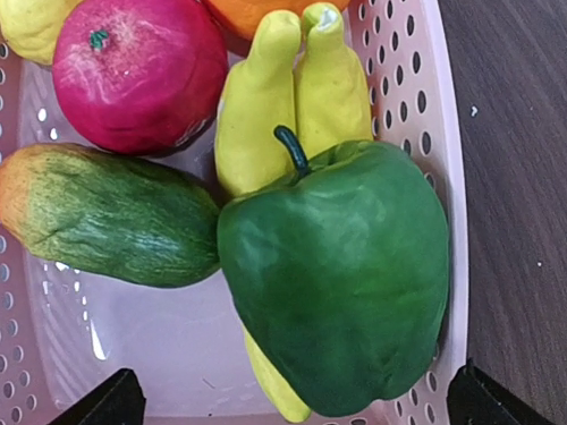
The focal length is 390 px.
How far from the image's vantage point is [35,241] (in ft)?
0.432

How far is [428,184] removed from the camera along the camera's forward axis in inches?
3.97

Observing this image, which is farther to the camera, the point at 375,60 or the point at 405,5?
the point at 375,60

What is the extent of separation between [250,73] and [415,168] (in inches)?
2.49

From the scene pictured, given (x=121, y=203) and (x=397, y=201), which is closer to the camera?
(x=397, y=201)

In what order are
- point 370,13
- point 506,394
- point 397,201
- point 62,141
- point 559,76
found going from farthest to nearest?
point 559,76 → point 62,141 → point 370,13 → point 397,201 → point 506,394

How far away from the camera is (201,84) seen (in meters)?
0.136

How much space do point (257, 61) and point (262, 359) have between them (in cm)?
11.9

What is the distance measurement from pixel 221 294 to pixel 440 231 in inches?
4.77

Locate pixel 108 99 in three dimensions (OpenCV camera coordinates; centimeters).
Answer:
(-6.2, -3.9, 12.1)

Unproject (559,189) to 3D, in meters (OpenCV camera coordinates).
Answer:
(0.180, -0.012, 0.207)

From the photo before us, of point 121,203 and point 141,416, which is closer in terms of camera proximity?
point 141,416

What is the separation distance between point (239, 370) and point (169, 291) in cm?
5.5

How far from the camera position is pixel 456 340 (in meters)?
0.116

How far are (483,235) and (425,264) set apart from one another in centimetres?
12.9

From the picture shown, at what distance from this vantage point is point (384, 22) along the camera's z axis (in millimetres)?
145

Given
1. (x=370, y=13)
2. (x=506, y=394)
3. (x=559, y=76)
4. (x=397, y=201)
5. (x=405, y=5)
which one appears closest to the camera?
(x=506, y=394)

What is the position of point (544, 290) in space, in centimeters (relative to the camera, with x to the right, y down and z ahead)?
(17.0, 5.4, 20.8)

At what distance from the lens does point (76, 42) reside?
0.117 metres

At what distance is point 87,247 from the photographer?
13.1 centimetres

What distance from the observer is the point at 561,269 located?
209mm

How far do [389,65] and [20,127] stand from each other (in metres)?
0.196

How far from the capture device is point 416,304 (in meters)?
0.101
